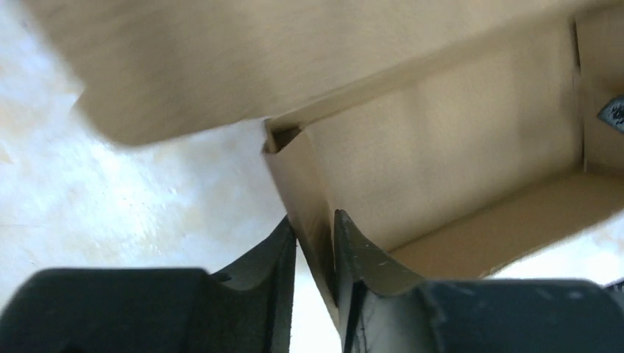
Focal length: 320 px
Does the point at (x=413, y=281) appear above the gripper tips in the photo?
No
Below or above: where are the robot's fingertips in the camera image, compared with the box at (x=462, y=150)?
Below
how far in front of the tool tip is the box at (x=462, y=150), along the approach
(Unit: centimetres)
~4.6 cm
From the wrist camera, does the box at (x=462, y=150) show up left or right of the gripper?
Right
